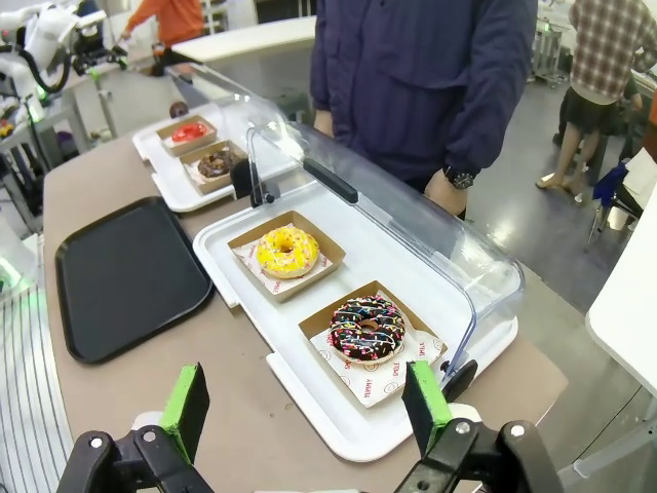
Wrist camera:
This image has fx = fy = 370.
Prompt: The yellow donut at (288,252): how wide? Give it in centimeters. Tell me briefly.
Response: Approximately 9.3 centimetres.

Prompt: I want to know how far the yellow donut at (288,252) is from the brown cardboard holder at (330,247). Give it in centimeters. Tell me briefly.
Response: Roughly 6.5 centimetres.

